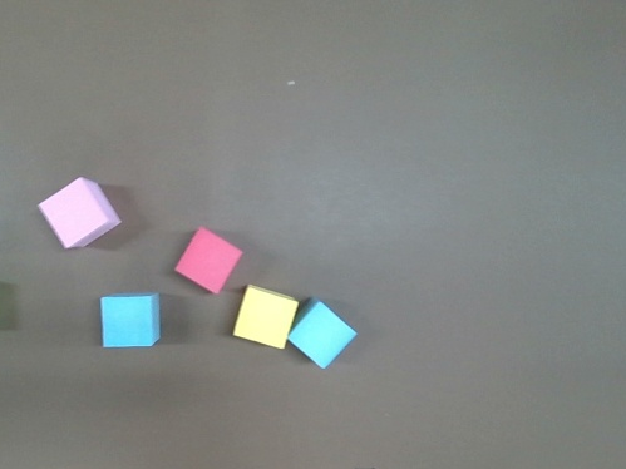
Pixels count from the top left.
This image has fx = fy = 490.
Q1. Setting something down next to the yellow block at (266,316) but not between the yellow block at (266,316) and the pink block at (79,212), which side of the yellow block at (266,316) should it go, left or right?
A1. right

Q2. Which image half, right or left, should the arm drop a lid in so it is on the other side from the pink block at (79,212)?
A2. right

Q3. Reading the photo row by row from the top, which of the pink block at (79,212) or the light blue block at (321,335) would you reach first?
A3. the pink block

